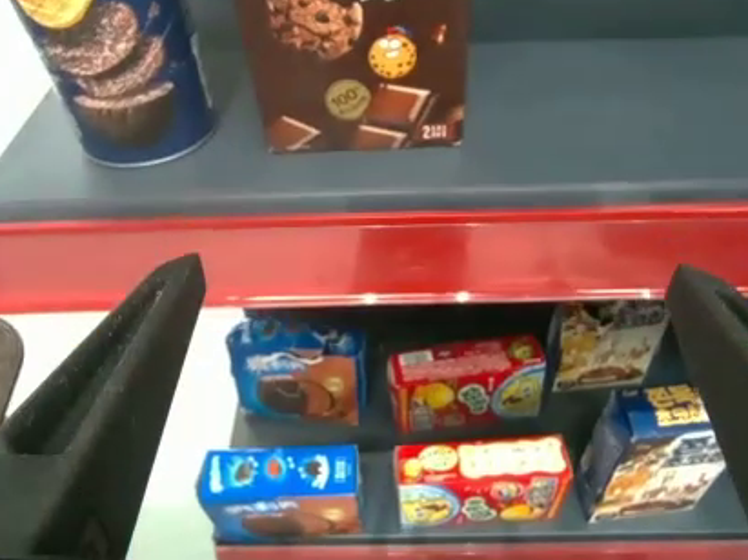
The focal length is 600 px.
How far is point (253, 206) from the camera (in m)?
0.246
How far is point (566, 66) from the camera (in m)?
0.324
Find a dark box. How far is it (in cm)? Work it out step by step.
Pixel: (357, 42)
Edge pixels: (252, 66), (464, 66)
Size in the image = 464 - 252 = 212 px
True size ≈ 8.2 cm
Distance = focal length · true size / size in the image = 600 · 8.2 / 212 = 23.2 cm
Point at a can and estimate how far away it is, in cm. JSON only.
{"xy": [110, 31], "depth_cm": 22.0}
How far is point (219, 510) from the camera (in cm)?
50.8
